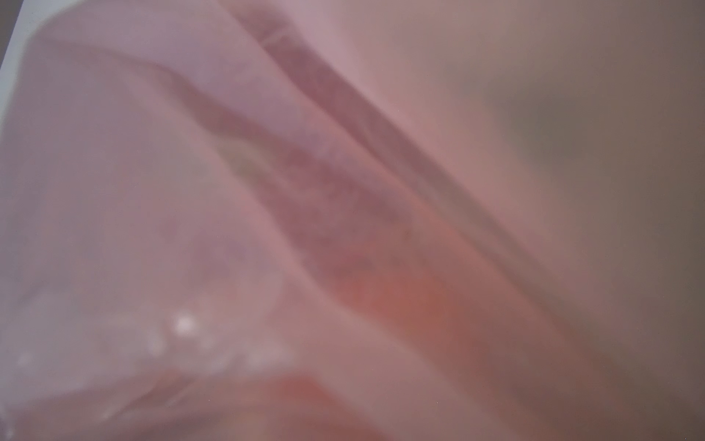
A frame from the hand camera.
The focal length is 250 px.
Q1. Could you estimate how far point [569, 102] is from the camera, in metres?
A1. 0.115

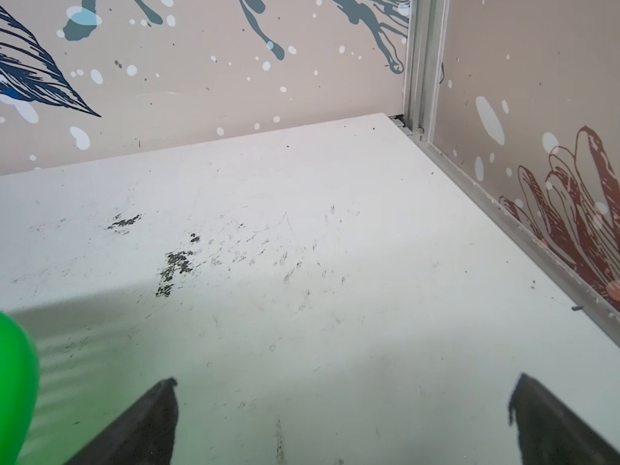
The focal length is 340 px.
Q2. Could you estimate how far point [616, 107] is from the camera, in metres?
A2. 0.222

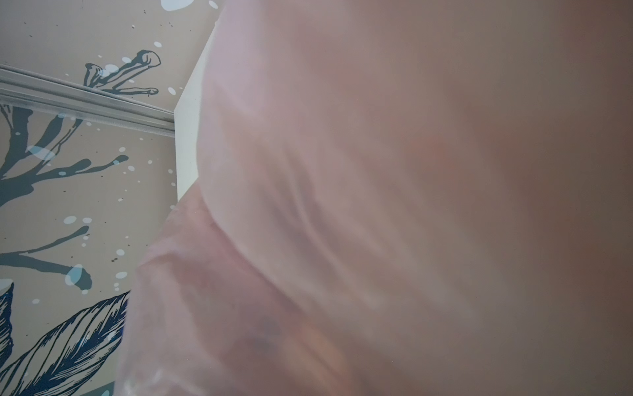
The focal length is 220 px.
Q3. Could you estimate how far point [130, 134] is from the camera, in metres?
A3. 0.475

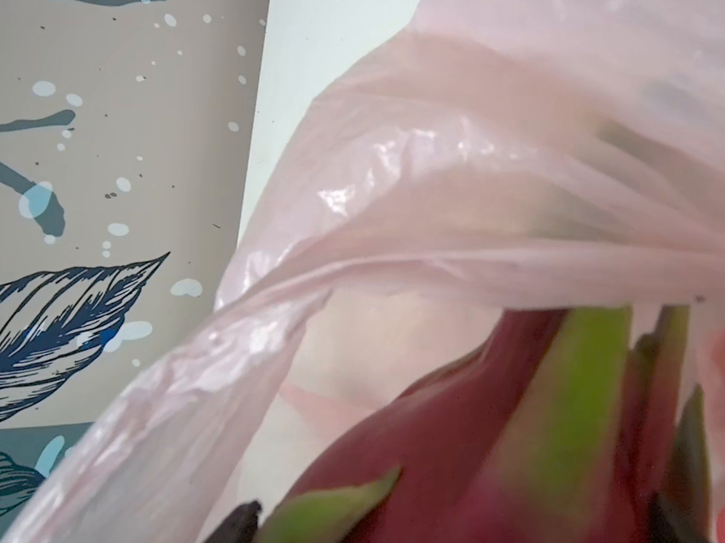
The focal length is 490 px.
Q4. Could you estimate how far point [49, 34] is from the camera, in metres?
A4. 0.465

